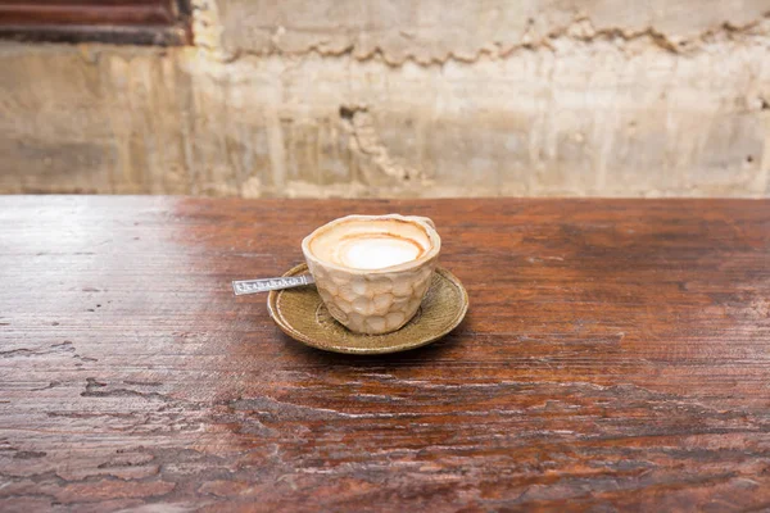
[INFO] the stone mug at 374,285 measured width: 0.08 metres
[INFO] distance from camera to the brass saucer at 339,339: 0.71 metres
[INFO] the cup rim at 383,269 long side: 0.10 metres
